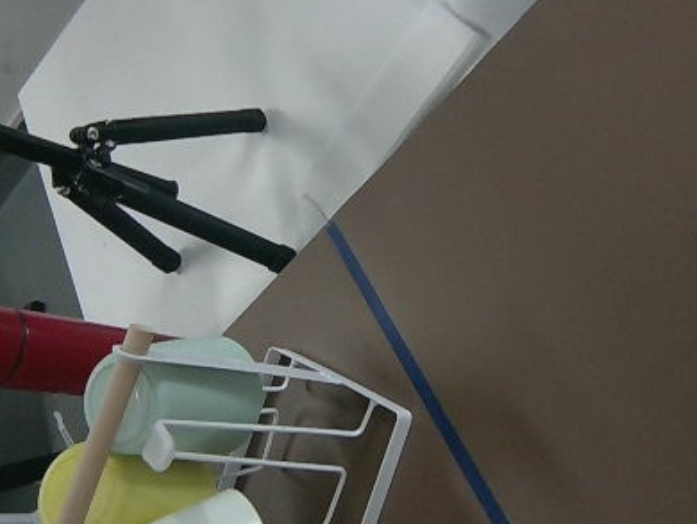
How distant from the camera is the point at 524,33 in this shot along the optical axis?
1.726 ft

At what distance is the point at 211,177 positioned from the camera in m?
0.878

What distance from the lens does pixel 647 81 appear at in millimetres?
463

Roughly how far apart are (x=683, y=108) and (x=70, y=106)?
0.865 m

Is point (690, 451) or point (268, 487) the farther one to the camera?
point (268, 487)

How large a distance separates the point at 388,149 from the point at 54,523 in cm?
40.2

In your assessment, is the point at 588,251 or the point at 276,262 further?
the point at 276,262

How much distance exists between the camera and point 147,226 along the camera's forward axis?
914 mm

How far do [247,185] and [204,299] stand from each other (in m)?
0.121

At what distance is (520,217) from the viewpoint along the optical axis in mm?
501

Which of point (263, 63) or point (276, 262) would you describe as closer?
point (276, 262)

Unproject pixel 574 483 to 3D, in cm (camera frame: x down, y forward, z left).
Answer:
(12.0, 44.5, -12.2)

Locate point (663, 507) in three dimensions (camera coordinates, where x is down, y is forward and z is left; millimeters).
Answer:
(123, 411, -158)

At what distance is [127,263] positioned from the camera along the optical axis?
0.937 metres

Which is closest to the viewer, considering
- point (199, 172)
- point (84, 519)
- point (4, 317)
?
point (84, 519)

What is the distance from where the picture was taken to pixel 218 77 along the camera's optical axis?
90.9 centimetres

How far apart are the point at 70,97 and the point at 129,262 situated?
30.4 cm

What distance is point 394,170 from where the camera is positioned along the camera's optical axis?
0.576 meters

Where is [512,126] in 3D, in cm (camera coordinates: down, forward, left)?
(-8.6, 51.8, -10.3)

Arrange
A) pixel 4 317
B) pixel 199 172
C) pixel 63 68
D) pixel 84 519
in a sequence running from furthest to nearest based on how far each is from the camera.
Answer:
pixel 63 68 → pixel 199 172 → pixel 4 317 → pixel 84 519

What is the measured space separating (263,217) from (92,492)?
405 millimetres

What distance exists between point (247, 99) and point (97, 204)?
0.708 feet

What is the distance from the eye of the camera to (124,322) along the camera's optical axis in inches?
36.07
